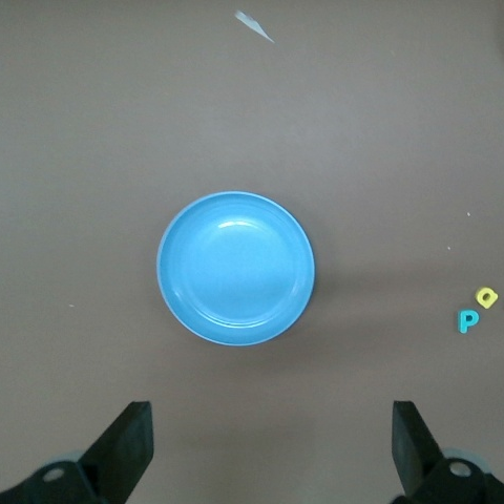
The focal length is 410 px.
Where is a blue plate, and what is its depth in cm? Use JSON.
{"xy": [236, 261], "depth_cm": 53.0}
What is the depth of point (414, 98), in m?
0.510
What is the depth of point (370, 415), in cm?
57.1
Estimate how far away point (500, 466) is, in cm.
58.6
